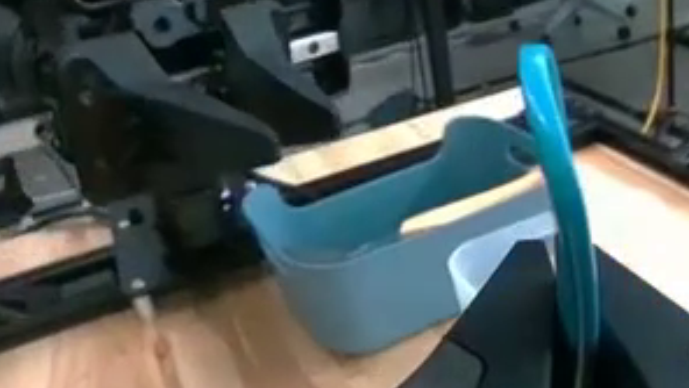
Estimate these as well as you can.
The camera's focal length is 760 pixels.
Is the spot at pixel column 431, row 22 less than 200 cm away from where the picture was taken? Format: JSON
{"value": false}
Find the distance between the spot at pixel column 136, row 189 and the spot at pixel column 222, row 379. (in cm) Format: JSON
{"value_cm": 24.4}
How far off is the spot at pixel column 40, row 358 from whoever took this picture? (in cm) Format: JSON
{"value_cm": 56.4}
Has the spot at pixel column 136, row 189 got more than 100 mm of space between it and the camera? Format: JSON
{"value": true}
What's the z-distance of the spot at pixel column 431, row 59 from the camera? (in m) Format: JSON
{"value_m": 2.700}
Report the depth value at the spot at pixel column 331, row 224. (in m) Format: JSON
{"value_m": 0.576}
